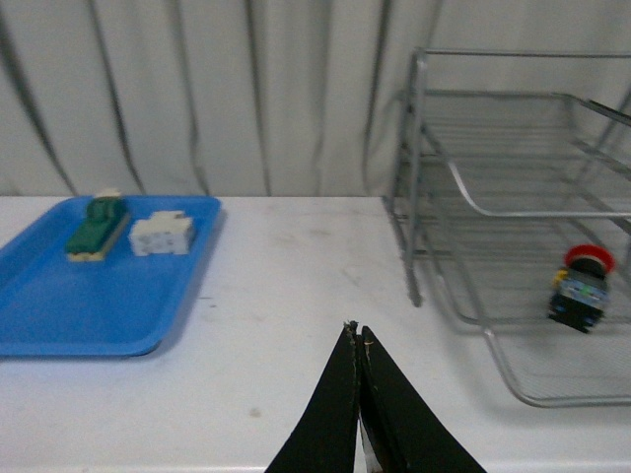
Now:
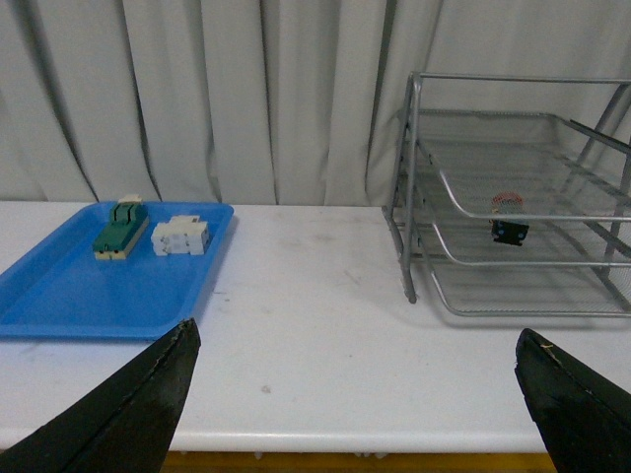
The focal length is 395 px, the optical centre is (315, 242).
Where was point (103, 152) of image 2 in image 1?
[76, 142]
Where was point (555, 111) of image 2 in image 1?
[571, 91]
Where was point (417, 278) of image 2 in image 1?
[421, 277]
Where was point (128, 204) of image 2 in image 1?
[105, 199]
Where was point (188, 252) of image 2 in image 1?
[171, 252]
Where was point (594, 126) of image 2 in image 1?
[614, 107]
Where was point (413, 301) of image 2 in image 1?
[417, 303]
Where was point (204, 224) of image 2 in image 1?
[188, 220]
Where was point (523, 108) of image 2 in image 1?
[536, 88]
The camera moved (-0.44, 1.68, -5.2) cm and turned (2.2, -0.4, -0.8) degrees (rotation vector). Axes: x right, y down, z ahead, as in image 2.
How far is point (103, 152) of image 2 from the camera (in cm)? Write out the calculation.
In image 1: (76, 142)
Lens distortion: small
With the camera's turn undone = (76, 142) rotated by (-2.2, 0.4, 0.8) degrees = (83, 155)
Shift in x = 83 - 103 = -20 px
Pixels from centre = 83 - 315 = -232 px
Depth = (focal length · move right - pixels from centre · move ahead) / shift = (395 · (-0.44) - (-232) · (-5.2)) / (-20) = (-173.8 - 1206.4) / (-20) = -1380.2 / (-20) = 69.0 cm
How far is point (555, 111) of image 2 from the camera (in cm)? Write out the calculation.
In image 1: (571, 91)
Lens distortion: small
With the camera's turn undone = (571, 91) rotated by (-2.2, 0.4, 0.8) degrees = (573, 111)
Shift in x = 573 - 555 = 18 px
Pixels from centre = 573 - 315 = 258 px
Depth = (focal length · move right - pixels from centre · move ahead) / shift = (395 · (-0.44) - 258 · (-5.2)) / 18 = (-173.8 - (-1341.6)) / 18 = 1167.8 / 18 = 64.9 cm
